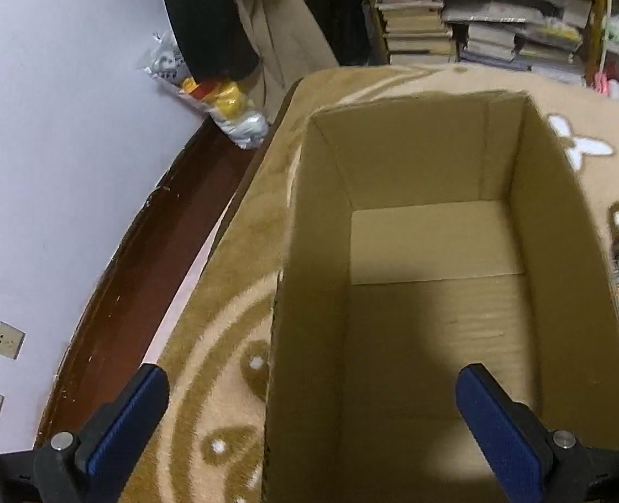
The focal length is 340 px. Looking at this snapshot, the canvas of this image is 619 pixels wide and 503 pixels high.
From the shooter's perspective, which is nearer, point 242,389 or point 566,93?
point 242,389

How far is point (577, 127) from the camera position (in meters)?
0.27

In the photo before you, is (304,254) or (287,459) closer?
(287,459)

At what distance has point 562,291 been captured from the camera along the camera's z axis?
0.15 m

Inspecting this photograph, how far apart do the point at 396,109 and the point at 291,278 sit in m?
0.12

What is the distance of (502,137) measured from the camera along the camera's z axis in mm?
192

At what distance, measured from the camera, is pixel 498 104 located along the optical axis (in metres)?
0.17

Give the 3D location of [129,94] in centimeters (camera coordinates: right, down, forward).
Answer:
(-53.0, -46.8, 82.7)

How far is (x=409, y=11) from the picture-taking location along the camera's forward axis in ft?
2.49

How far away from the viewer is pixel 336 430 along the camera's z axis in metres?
0.20

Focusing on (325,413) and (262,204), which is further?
(262,204)

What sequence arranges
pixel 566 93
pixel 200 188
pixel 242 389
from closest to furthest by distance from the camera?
1. pixel 242 389
2. pixel 566 93
3. pixel 200 188

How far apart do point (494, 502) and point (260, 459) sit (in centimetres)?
16.9

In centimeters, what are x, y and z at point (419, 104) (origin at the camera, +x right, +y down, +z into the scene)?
(6.7, -9.0, 18.6)

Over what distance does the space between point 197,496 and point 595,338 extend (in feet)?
0.95

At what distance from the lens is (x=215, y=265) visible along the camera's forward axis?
33.4 centimetres

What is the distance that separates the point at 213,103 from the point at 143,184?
1.098ft

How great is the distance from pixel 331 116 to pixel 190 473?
0.29 m

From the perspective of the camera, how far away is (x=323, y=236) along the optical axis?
0.672 feet

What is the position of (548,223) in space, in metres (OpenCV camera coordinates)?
(0.140, -0.018, 0.164)

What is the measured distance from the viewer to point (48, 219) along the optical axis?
0.71 m

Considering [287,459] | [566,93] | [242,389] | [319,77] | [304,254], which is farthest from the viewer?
[319,77]

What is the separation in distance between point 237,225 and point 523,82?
1.299 ft
